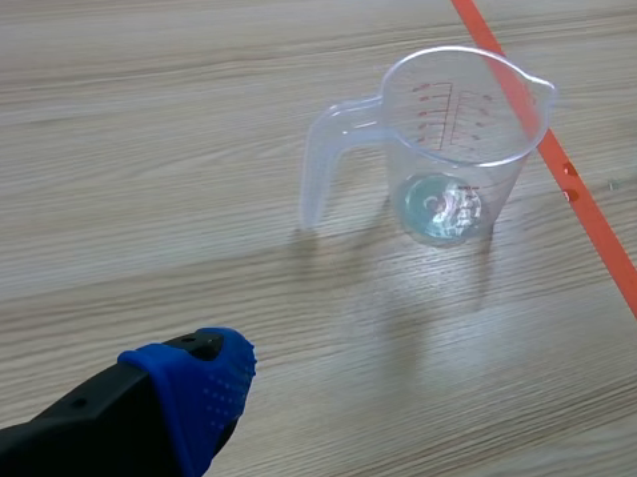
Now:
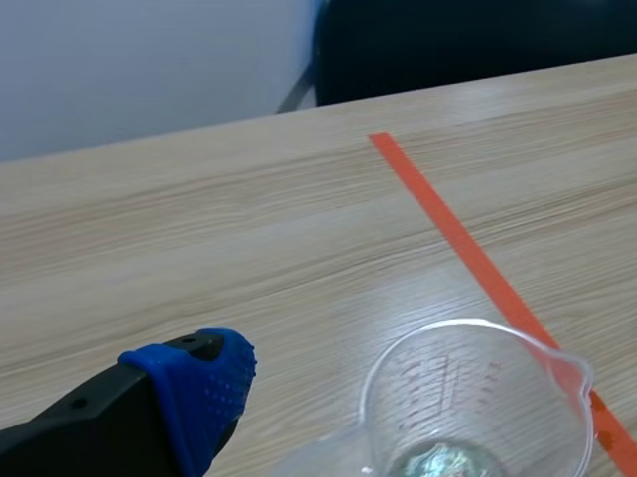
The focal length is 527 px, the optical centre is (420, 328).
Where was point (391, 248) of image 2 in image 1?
[420, 33]
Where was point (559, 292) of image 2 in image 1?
[559, 88]
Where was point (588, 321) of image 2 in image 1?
[578, 113]
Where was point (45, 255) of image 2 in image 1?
out of view
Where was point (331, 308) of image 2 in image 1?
[364, 71]
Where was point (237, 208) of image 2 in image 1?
out of view
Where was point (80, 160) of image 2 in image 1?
out of view
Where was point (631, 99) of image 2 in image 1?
out of view
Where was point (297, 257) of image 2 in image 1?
[339, 29]
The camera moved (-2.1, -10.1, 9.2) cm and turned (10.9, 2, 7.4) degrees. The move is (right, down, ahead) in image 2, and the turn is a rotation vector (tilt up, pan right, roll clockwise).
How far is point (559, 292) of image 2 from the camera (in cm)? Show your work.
In image 1: (559, 88)
Lens distortion: small
With the camera's turn undone = (559, 88) rotated by (-10.9, -2, -7.4) degrees = (508, 188)
Shift in y = 188 - 292 = -104 px
Pixels from centre = 188 - 328 = -140 px
Depth = (focal length * move down - pixels from centre * move ahead) / shift = (527 * (-10.1) - (-140) * 9.2) / (-104) = (-5322.7 - (-1288)) / (-104) = -4034.7 / (-104) = 38.8 cm
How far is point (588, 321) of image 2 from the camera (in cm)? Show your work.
In image 1: (578, 113)
Lens distortion: small
With the camera's turn undone = (578, 113) rotated by (-10.9, -2, -7.4) degrees = (529, 208)
Shift in y = 208 - 321 = -113 px
Pixels from centre = 208 - 328 = -120 px
Depth = (focal length * move down - pixels from centre * move ahead) / shift = (527 * (-10.1) - (-120) * 9.2) / (-113) = (-5322.7 - (-1104)) / (-113) = -4218.7 / (-113) = 37.3 cm
